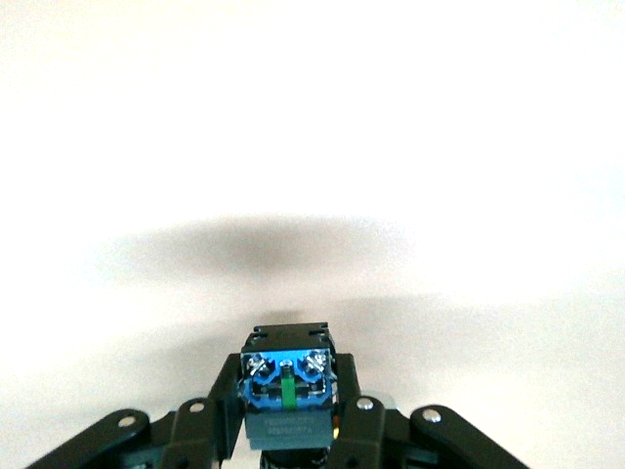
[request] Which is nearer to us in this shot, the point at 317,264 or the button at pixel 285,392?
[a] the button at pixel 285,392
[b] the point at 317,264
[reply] a
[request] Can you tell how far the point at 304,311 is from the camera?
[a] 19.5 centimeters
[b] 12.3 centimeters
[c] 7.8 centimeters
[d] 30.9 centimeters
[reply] a
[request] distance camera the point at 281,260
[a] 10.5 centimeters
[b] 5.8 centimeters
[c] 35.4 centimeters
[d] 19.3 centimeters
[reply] d
